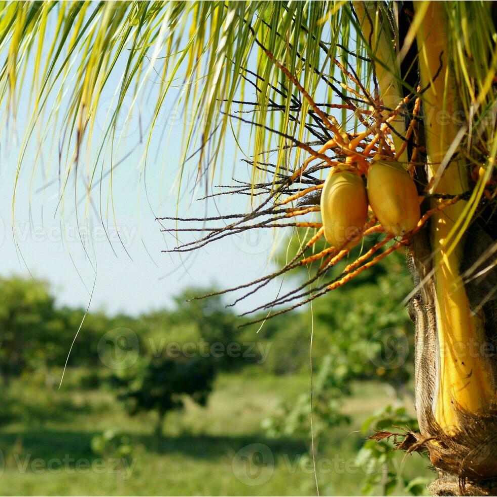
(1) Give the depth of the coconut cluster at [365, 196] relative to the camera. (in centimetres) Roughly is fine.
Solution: Approximately 244 cm.
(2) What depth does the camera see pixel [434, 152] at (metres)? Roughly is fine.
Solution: Close to 2.44 m.
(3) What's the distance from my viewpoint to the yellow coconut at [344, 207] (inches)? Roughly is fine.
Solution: 95 in.
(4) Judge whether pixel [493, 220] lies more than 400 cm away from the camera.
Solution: No.
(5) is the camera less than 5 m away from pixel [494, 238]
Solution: Yes.
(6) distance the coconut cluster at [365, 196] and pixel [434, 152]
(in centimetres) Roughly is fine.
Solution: approx 21 cm
